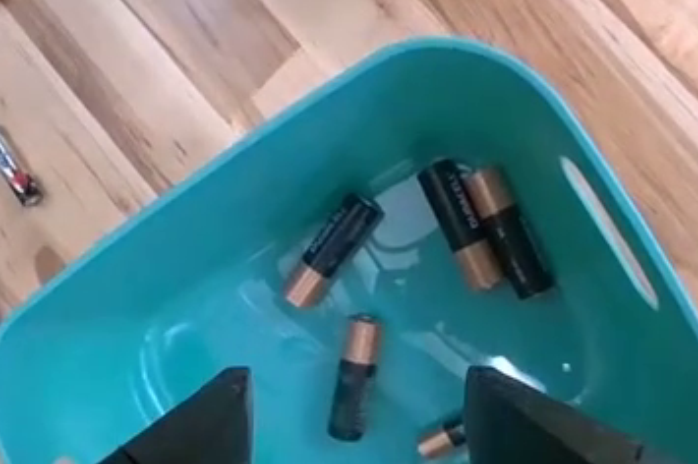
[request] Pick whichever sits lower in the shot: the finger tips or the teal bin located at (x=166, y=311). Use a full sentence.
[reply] The finger tips are lower in the shot.
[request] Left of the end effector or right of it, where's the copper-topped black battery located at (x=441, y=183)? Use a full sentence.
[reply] To reach the copper-topped black battery located at (x=441, y=183), the hand has to go right.
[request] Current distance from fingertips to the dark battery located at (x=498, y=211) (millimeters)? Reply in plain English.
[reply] Straight-line range from the fingertips to the dark battery located at (x=498, y=211): 136 mm.
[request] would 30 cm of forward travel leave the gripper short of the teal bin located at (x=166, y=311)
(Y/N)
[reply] N
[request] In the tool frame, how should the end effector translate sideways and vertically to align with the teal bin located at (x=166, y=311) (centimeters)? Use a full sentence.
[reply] To line the gripper up with the teal bin located at (x=166, y=311) in its own frame, it should move 7.1 cm to the left and 5.2 cm down.
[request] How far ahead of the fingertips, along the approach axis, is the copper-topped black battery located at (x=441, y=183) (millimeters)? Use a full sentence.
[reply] In the pointing direction, the distance still to close between the jaws and the copper-topped black battery located at (x=441, y=183) is 133 mm.
